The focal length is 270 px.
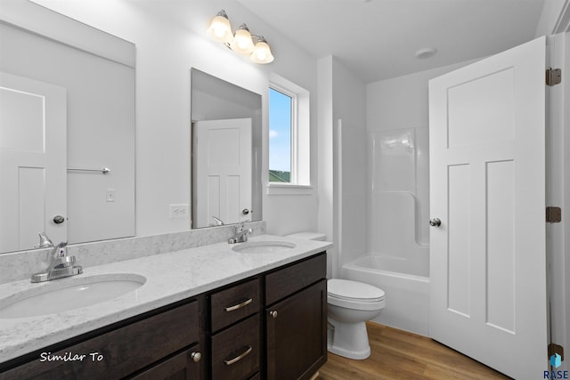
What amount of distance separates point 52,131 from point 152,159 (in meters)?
0.41

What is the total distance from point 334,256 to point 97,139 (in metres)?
2.17

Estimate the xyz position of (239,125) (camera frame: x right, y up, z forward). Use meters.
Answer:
(-0.32, 0.45, 1.91)

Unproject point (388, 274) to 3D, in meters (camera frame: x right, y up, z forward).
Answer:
(0.93, -0.76, 2.44)

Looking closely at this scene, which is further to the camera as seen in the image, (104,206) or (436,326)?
(436,326)

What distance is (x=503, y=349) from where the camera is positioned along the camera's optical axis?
5.85 ft

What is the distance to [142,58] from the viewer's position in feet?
4.45

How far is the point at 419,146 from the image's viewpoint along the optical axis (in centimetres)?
304

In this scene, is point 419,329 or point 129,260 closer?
point 129,260

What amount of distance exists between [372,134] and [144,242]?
281 centimetres

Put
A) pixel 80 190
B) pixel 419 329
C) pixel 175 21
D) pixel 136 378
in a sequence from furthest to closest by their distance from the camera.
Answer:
pixel 419 329
pixel 175 21
pixel 80 190
pixel 136 378

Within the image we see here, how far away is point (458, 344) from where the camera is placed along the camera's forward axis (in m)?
2.02

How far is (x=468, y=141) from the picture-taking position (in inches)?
79.1

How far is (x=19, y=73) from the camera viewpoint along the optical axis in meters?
0.98

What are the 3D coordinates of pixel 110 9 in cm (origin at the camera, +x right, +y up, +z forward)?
(-80, 83, 125)

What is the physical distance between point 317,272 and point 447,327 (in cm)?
130

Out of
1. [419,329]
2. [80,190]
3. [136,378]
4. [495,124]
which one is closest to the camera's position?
[136,378]

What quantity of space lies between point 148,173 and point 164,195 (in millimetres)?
137

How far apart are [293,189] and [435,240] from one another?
1.23 metres

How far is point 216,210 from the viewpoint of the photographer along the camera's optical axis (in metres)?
1.70

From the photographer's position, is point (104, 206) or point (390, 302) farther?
point (390, 302)

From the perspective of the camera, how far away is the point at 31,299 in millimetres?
874

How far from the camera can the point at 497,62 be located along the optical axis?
1.86 meters
